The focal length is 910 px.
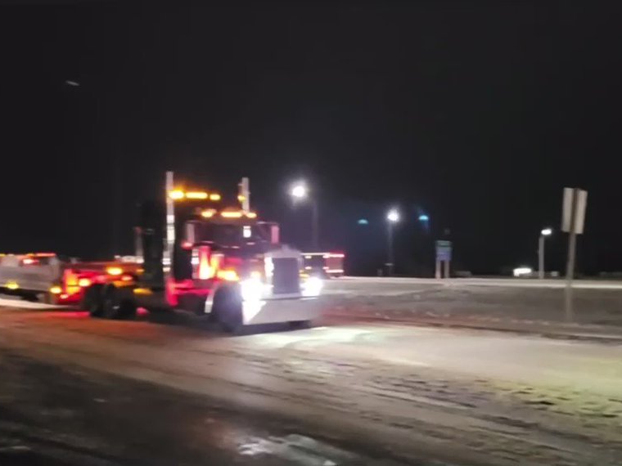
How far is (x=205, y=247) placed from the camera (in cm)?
2219

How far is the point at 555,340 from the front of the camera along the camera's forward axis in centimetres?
1870

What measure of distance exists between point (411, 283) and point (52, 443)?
33213 millimetres

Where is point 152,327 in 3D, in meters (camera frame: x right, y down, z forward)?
(-3.93, 2.35, 22.95)

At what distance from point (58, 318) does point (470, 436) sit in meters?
19.2

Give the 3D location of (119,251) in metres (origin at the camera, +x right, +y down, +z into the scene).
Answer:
(-6.65, 0.64, 32.27)

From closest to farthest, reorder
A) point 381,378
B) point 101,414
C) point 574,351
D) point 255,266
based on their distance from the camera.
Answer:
point 101,414
point 381,378
point 574,351
point 255,266

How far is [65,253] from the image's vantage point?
5996 cm

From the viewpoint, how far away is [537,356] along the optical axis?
618 inches

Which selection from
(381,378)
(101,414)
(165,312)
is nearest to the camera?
(101,414)

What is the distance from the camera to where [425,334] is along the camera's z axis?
65.4 feet

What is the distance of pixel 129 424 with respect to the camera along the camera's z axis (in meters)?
10.3

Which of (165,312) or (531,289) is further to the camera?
(531,289)

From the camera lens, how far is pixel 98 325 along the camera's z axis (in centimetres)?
2351

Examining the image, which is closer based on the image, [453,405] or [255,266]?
[453,405]

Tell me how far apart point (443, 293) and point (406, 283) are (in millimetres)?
7233

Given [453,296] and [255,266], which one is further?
[453,296]

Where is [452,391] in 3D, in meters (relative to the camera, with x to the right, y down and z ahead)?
(1.88, 2.11, 12.09)

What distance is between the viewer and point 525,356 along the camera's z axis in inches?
623

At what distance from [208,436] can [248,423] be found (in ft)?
2.30

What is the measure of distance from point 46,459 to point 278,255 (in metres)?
12.6

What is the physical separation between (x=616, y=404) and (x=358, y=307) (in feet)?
59.9

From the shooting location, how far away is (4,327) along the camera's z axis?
2320cm
